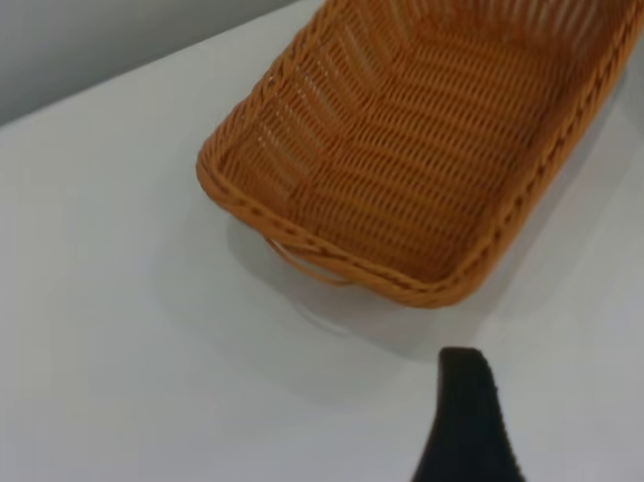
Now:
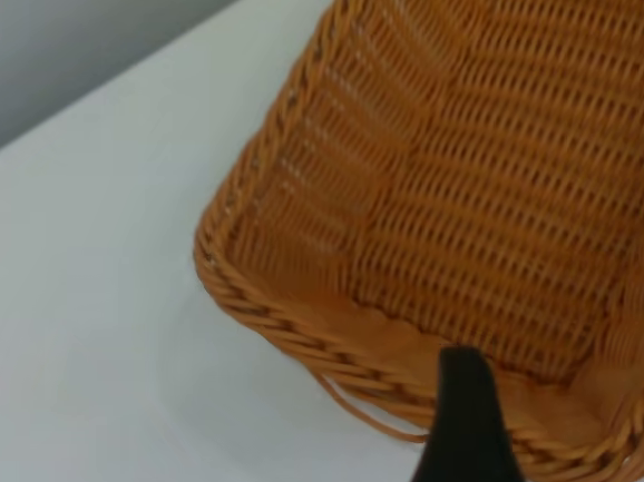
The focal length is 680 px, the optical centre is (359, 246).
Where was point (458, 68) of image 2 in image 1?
[386, 88]
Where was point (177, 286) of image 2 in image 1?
[165, 215]
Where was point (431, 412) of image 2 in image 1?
[343, 262]
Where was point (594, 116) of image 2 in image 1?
[471, 127]
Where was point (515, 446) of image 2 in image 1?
[388, 281]
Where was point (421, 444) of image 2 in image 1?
[332, 326]
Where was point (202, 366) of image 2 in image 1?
[178, 270]
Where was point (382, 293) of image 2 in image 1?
[318, 227]
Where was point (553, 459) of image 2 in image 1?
[410, 288]
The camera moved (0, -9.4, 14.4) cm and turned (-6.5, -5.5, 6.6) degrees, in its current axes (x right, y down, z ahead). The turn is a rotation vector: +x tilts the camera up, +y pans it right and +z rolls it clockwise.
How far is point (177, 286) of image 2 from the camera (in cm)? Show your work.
In image 1: (165, 215)
Lens distortion: small
Corrected for the turn = (165, 215) rotated by (6.5, 5.5, -6.6) degrees = (226, 157)
Disparity in y = 157 - 286 = -129 px
Pixels from centre = 157 - 246 = -89 px
Depth = (focal length * move down - pixels from centre * move ahead) / disparity = (680 * (-9.4) - (-89) * 14.4) / (-129) = (-6392 - (-1281.6)) / (-129) = -5110.4 / (-129) = 39.6 cm
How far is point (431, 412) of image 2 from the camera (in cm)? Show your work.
In image 1: (343, 262)
Lens distortion: small
Corrected for the turn = (343, 262) rotated by (6.5, 5.5, -6.6) degrees = (406, 183)
Disparity in y = 183 - 412 = -229 px
Pixels from centre = 183 - 246 = -63 px
Depth = (focal length * move down - pixels from centre * move ahead) / disparity = (680 * (-9.4) - (-63) * 14.4) / (-229) = (-6392 - (-907.2)) / (-229) = -5484.8 / (-229) = 24.0 cm
